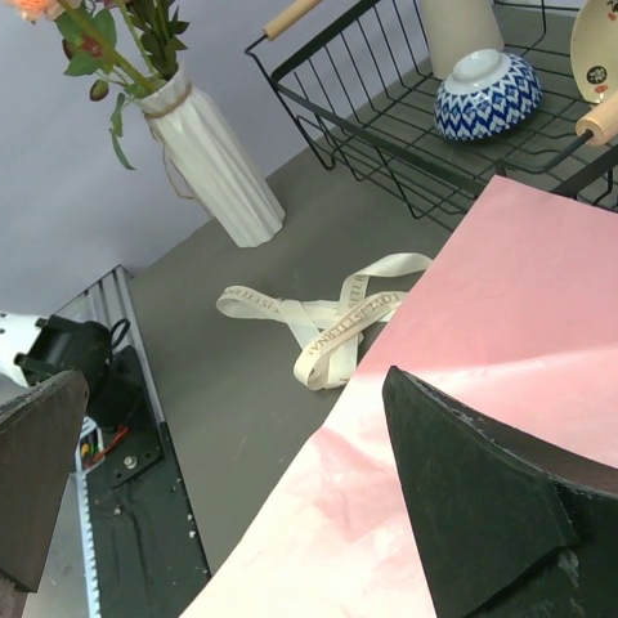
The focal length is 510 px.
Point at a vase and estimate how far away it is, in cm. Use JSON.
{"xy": [202, 147], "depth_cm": 57.5}
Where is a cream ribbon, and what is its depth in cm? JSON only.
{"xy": [326, 327], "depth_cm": 53.3}
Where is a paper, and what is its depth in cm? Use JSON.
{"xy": [528, 321], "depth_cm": 37.3}
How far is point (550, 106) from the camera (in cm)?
53.6
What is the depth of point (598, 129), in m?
0.264
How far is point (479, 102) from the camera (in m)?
0.535
